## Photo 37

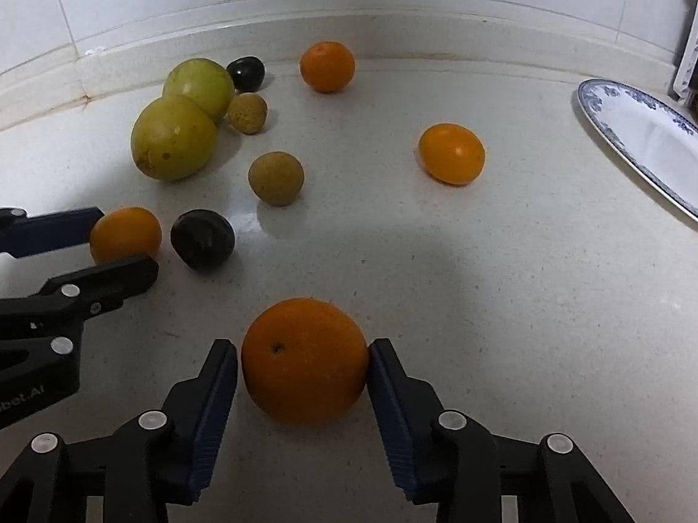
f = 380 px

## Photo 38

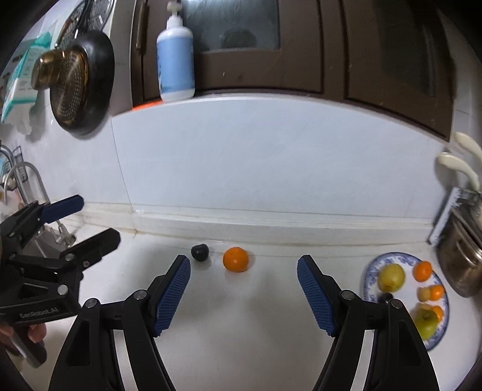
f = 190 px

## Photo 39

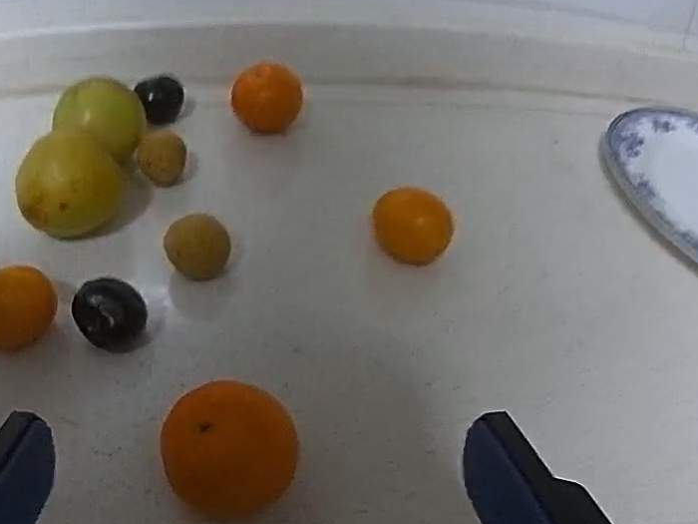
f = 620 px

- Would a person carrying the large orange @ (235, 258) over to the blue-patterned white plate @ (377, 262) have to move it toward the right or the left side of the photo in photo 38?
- right
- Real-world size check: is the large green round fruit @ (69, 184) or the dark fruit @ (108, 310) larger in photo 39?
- the large green round fruit
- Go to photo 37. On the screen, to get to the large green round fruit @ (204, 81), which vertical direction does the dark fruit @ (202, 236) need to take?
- up
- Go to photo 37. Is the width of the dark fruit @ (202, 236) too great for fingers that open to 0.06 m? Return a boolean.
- false
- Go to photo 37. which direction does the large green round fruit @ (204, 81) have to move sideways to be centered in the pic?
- right
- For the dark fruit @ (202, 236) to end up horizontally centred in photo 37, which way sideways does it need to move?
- right
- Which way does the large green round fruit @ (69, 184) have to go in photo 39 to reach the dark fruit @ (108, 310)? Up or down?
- down
